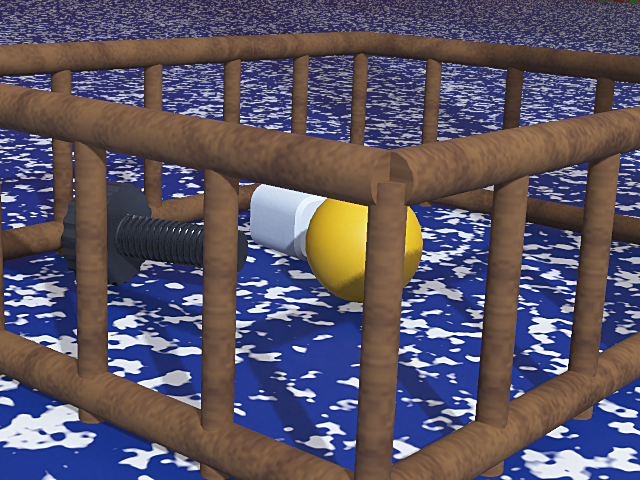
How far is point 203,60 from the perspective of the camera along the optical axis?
48.6 cm

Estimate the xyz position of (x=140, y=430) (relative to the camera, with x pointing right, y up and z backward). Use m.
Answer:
(-0.045, -0.047, -0.273)

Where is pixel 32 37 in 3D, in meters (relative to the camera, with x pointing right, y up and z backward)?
(-0.397, 0.280, -1.516)

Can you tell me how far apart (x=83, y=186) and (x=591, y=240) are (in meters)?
0.13

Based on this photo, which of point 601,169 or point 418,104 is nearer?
point 601,169

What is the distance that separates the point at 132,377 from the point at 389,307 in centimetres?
12.7

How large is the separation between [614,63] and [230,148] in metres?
0.29

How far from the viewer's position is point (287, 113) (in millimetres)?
881

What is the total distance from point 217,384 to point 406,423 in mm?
66

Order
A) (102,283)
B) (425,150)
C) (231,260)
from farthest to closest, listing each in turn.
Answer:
(102,283) → (231,260) → (425,150)

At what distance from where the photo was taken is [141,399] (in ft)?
0.90

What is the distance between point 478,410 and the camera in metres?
0.27

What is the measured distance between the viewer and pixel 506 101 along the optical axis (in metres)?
0.52

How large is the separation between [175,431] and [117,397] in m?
0.02

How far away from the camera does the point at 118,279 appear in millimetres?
408

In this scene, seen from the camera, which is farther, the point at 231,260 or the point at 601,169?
the point at 601,169

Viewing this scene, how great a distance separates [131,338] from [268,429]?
8.2 cm

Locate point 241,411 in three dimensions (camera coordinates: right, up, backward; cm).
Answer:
(-2.2, -4.7, -30.2)

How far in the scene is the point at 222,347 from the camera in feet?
0.83

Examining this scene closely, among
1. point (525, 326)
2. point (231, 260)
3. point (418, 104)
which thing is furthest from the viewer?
point (418, 104)

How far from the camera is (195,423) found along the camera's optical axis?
262 mm

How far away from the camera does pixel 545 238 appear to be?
1.669 ft

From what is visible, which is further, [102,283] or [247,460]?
[102,283]
